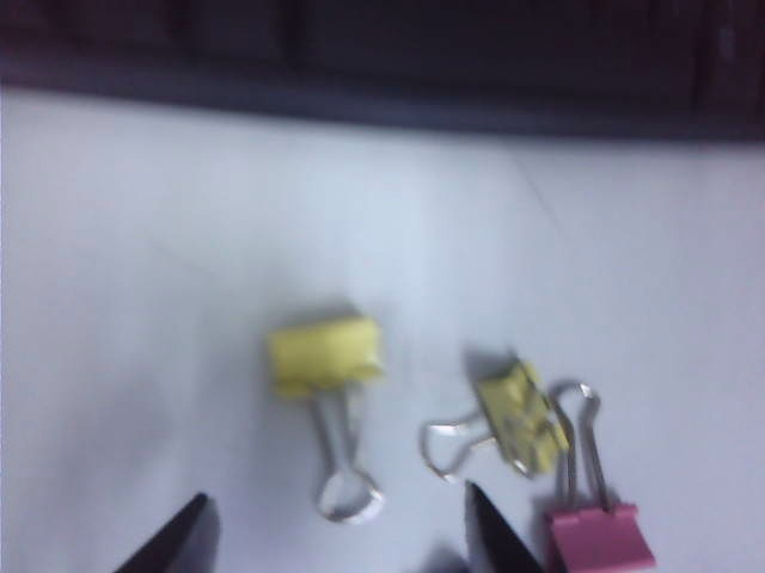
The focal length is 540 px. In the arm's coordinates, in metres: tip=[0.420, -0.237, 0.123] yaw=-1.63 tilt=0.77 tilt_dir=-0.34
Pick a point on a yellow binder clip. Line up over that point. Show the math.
Yellow binder clip: at (325, 358)
Spot straight below the gripper: (313, 480)
Gap right in the picture ≈ 0.000 m
Gap up in the picture ≈ 0.028 m
Picture right, in the arm's axes = (cos(yaw), sin(yaw)) = (cos(-1.63), sin(-1.63)) = (-0.059, -0.998)
Picture up, in the arm's axes = (-sin(yaw), cos(yaw)) = (0.998, -0.059)
Move = gap right × picture right + gap up × picture up = 0.000 × (-0.059, -0.998) + 0.028 × (0.998, -0.059) = (0.028, -0.002) m
Goal = tip + move = (0.420, -0.237) + (0.028, -0.002) = (0.448, -0.239) m
Distance to move = √(0.028² + (-0.002)²) = 0.028 m
Lined up to begin with (within 0.02 m)? 0.028 ≥ 0.02, so no
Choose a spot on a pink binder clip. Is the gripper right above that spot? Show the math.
Pink binder clip: at (599, 540)
Spot straight below the gripper: (313, 480)
Gap right in the picture ≈ 0.073 m
Gap up in the picture ≈ -0.014 m
Picture right, in the arm's axes = (cos(yaw), sin(yaw)) = (cos(-1.63), sin(-1.63)) = (-0.059, -0.998)
Picture up, in the arm's axes = (-sin(yaw), cos(yaw)) = (0.998, -0.059)
Move = gap right × picture right + gap up × picture up = 0.073 × (-0.059, -0.998) + (-0.014) × (0.998, -0.059) = (-0.018, -0.072) m
Goal = tip + move = (0.420, -0.237) + (-0.018, -0.072) = (0.402, -0.309) m
Distance to move = √((-0.018)² + (-0.072)²) = 0.074 m
Lined up (within 0.02 m)? 0.074 ≥ 0.02, so no
